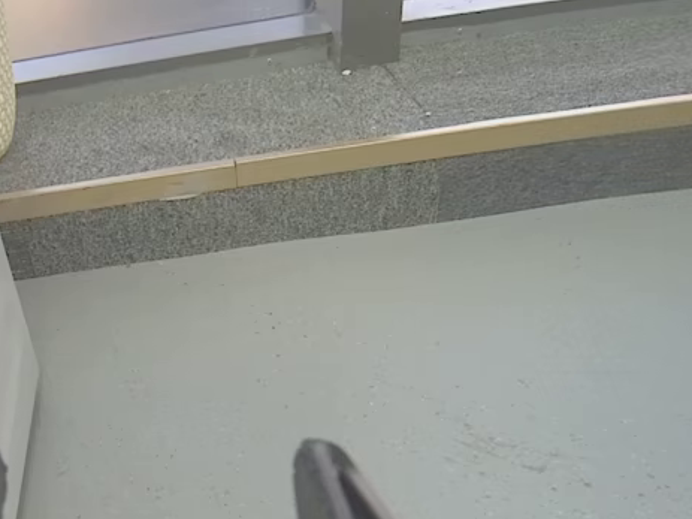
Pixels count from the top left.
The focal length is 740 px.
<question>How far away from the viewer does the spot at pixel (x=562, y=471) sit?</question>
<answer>Approximately 0.638 m.</answer>
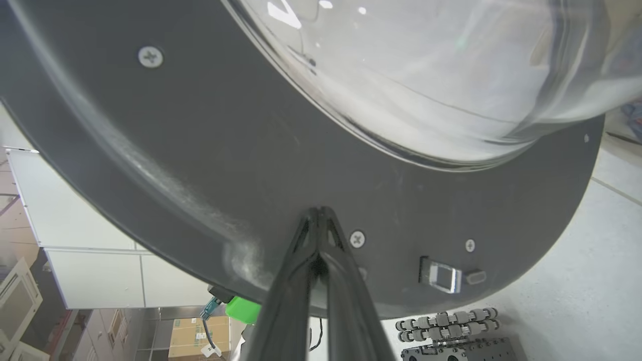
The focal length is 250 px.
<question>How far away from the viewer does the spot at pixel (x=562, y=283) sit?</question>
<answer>Approximately 0.389 m.</answer>
